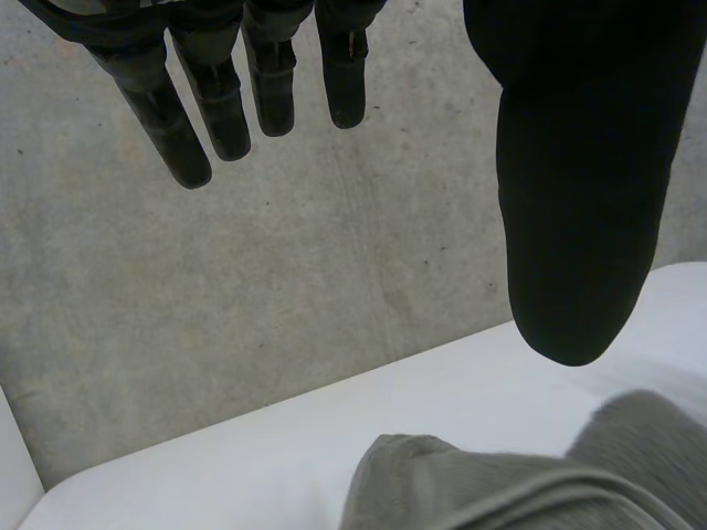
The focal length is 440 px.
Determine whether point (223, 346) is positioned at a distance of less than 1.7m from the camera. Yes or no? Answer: Yes.
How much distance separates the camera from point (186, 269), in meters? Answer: Looks like 0.665m.
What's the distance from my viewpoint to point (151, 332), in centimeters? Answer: 66.2cm, roughly.
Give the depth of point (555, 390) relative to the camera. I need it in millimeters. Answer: It's 533mm away.
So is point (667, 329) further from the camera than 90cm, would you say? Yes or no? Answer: No.
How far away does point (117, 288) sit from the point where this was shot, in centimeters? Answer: It's about 64.4cm away.
